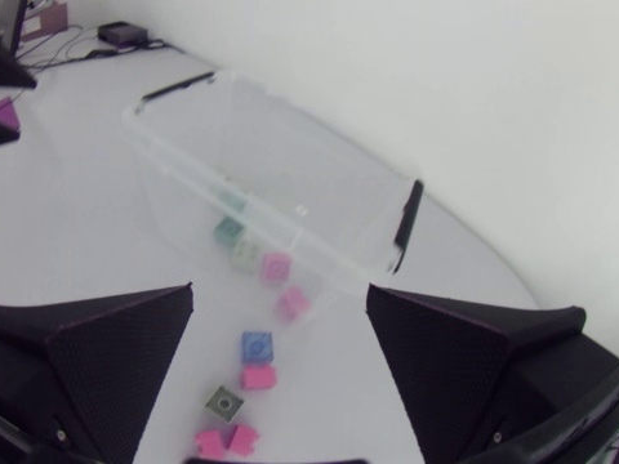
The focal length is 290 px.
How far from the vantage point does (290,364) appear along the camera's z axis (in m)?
0.311

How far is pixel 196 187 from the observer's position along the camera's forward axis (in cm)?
21.2

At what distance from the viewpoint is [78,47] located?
2.186ft

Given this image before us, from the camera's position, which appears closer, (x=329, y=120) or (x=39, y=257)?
(x=39, y=257)

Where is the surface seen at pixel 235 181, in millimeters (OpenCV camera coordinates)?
(-114, -78, 438)

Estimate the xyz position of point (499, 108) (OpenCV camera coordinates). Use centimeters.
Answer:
(36.2, -22.1, 42.9)

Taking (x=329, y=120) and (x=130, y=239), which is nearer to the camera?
(x=130, y=239)

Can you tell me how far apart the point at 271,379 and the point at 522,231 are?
589 mm

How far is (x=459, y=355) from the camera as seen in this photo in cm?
5.6

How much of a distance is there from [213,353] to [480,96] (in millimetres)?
593

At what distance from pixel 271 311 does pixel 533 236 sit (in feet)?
1.891

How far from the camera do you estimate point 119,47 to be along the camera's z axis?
2.264 ft

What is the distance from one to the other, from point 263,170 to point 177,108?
0.152 meters

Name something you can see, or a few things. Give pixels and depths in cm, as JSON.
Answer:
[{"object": "container", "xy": [268, 174], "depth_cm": 40.2}]

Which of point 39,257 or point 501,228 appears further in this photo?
point 501,228

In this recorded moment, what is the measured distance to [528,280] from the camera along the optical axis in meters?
0.567

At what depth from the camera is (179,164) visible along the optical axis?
8.31 inches

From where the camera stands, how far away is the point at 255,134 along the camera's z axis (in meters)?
0.373
